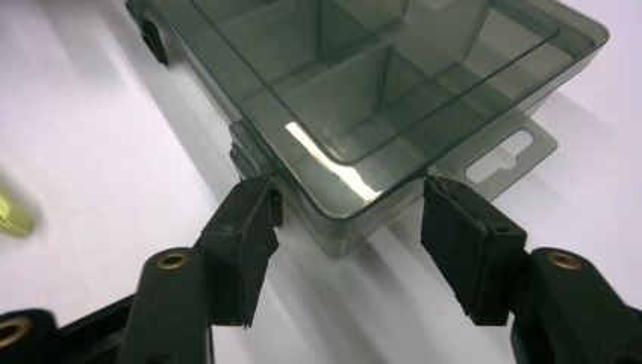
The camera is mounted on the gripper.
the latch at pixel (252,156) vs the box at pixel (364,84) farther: the box
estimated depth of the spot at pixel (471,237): 3 inches
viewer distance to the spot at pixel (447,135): 4 inches
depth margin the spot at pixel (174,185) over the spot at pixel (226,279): 3 inches
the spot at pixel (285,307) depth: 5 inches
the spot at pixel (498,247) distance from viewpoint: 3 inches
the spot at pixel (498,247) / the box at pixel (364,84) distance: 3 inches
